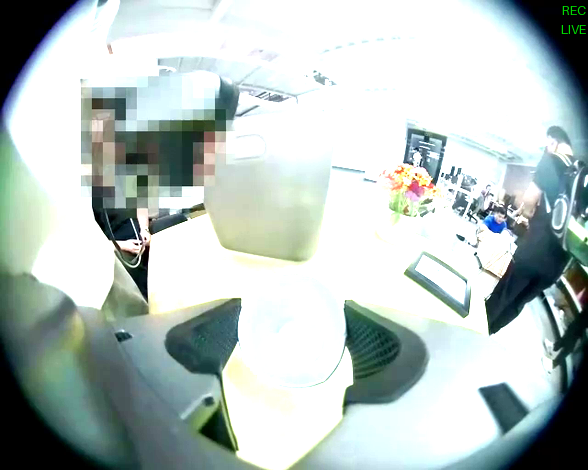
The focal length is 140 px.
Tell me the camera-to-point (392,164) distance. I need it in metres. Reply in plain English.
It's about 4.189 m away.
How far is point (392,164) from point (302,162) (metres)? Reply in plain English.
It comes to 6.122 m.
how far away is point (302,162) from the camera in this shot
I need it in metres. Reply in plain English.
I'd estimate 0.147 m.
